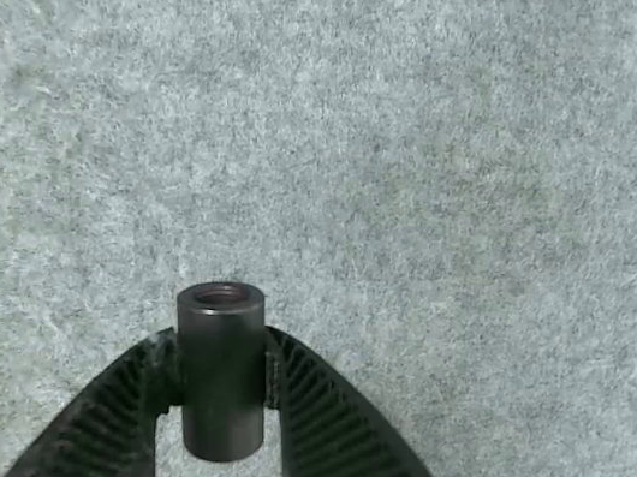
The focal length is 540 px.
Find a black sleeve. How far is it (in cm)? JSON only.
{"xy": [220, 373], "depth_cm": 12.5}
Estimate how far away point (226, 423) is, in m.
0.129
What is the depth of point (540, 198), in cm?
22.6
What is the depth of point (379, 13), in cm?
20.3
